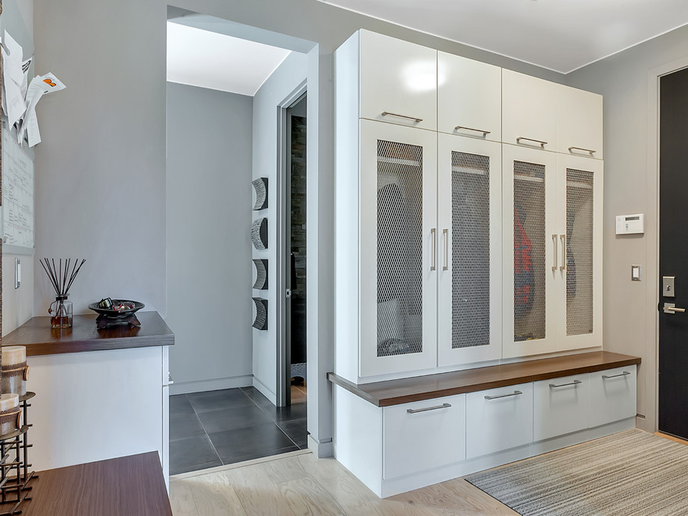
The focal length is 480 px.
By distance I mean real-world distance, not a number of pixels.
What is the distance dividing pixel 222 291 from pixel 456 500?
2609mm

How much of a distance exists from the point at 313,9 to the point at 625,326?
282 cm

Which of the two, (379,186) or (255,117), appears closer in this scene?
(379,186)

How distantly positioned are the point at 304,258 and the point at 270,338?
0.68 m

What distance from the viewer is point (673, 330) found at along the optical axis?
293 cm

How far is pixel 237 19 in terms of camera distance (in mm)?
2540

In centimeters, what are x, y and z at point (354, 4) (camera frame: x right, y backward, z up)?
(6, -277, 146)

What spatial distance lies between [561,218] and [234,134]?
271cm

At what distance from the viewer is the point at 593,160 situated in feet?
10.6

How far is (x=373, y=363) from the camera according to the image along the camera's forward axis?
2446 mm

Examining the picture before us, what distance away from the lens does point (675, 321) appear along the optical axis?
2915 millimetres

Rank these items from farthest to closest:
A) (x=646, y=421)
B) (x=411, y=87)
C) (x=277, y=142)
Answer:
(x=277, y=142)
(x=646, y=421)
(x=411, y=87)

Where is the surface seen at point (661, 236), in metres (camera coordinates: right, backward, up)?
(2.00, -2.98, 0.14)

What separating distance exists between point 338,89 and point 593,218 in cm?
193

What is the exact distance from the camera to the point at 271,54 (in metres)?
3.45

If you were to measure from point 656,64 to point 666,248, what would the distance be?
3.85 ft

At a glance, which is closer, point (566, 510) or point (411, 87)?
point (566, 510)

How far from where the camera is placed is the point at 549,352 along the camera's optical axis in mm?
3033

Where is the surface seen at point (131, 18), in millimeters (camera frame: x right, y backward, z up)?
(-1017, -2336, 1150)

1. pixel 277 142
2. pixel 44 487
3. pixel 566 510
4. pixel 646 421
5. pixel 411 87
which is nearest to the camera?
pixel 44 487

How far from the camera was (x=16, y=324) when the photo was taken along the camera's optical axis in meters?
1.80

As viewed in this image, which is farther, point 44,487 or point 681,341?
point 681,341

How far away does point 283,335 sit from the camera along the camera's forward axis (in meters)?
3.69
